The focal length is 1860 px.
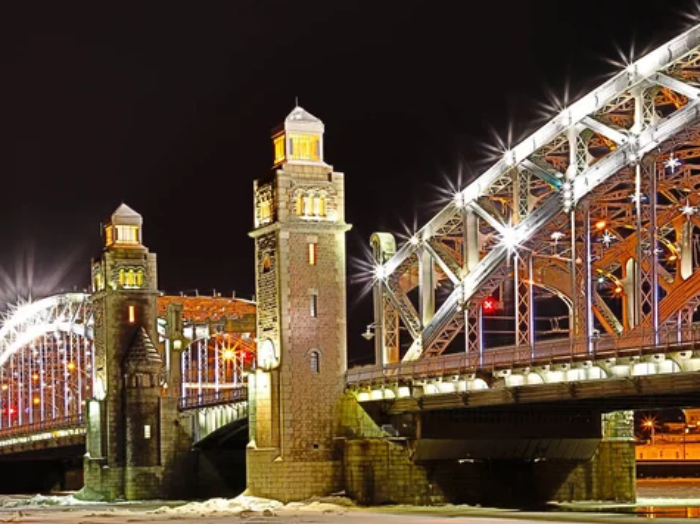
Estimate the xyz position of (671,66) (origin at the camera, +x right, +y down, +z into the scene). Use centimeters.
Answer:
(1133, -689, 6538)

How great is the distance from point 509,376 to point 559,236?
871 cm

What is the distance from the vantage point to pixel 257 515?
72831 mm

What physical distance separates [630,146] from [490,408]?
643 inches

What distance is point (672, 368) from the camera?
61.5m

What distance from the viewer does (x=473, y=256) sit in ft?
261

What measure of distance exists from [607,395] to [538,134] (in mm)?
12714

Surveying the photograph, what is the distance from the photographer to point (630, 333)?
2504 inches

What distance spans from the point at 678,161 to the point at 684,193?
21.6 ft

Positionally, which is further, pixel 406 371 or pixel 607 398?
pixel 406 371

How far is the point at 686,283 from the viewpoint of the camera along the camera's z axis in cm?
7226

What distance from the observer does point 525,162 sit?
246ft

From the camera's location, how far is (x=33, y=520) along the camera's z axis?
75081 mm

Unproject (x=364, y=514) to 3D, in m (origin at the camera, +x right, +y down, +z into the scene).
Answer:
(0.57, 9.83, 72.21)

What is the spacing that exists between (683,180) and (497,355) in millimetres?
9904

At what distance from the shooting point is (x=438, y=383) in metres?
76.7

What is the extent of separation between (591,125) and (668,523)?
54.4 ft

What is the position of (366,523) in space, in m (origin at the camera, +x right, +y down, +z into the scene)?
(0.57, 9.17, 65.09)

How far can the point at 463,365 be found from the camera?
244 feet
